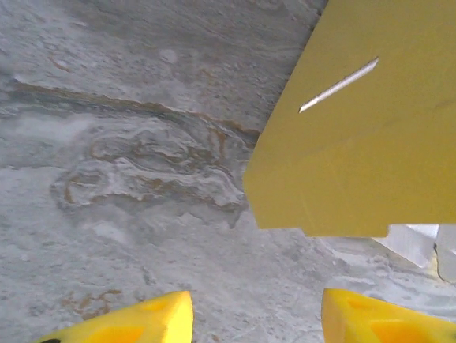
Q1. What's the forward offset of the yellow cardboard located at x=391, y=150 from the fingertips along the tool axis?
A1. 2.1 centimeters.

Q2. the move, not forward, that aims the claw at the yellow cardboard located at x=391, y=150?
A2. 4.1 centimeters right, then 4.2 centimeters up.

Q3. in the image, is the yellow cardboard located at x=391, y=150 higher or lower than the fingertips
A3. Higher.

